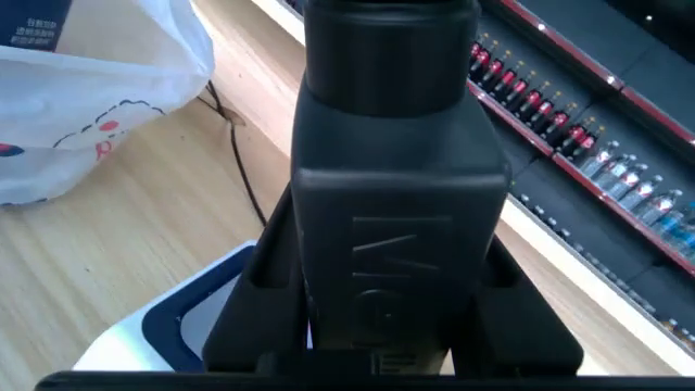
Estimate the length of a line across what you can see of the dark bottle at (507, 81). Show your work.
Actual span ≈ 21.2 cm
Edges: (494, 97), (524, 62)
Apparent span = √((524 − 494)² + (97 − 62)²) = 46 px
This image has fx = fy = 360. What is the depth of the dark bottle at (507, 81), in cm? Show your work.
Distance from the camera = focal length × actual span / apparent span = 360 × 21.2 / 46 = 165.9 cm
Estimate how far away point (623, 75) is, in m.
1.662
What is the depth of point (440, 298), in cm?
7.3
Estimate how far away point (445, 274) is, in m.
0.068
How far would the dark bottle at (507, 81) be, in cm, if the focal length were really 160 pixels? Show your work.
Distance from the camera = focal length × actual span / apparent span = 160 × 21.2 / 46 = 73.7 cm
